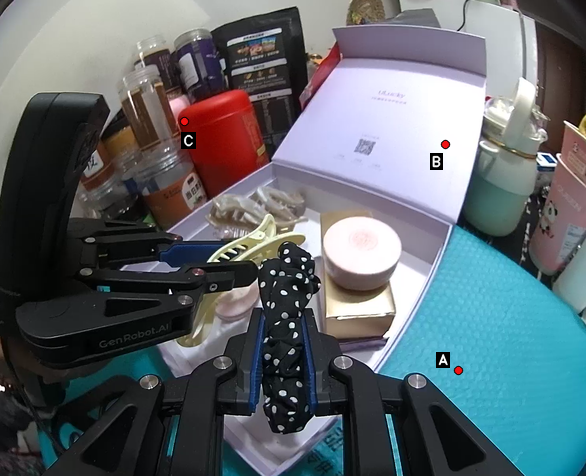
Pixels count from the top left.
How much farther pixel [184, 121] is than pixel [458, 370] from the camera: 12.1 cm.
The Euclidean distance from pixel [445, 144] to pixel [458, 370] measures 20.1 cm.
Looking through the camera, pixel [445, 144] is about 19.0 cm away.
